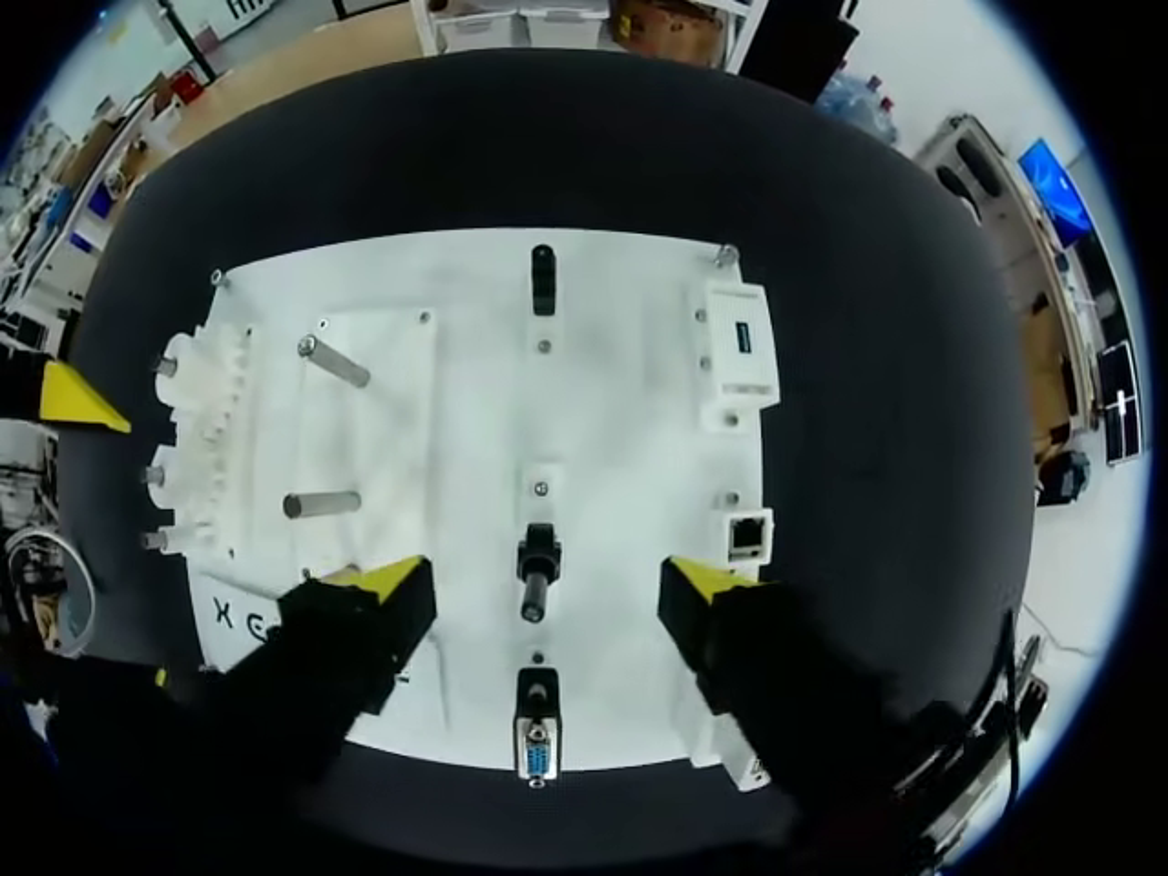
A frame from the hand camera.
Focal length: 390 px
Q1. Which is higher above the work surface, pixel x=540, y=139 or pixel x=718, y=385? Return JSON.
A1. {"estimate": "pixel x=718, y=385"}

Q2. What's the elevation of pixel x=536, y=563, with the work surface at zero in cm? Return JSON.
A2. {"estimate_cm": 3.6}

